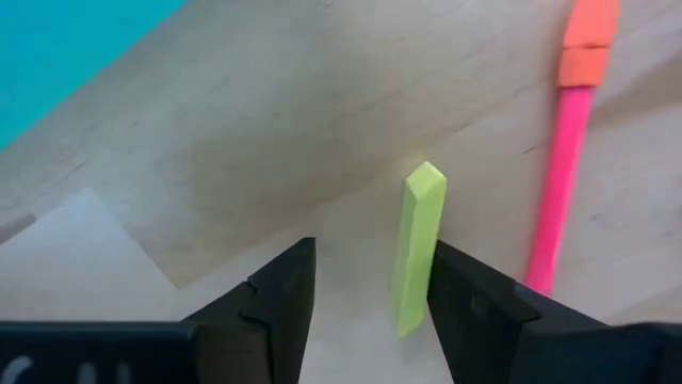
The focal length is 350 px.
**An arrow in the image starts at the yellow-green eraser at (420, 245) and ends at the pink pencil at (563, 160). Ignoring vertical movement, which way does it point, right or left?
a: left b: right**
b

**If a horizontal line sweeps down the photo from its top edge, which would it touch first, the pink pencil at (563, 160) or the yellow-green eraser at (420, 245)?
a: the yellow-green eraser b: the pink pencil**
b

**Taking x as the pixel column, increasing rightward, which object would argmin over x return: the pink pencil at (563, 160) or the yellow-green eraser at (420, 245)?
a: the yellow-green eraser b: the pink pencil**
a

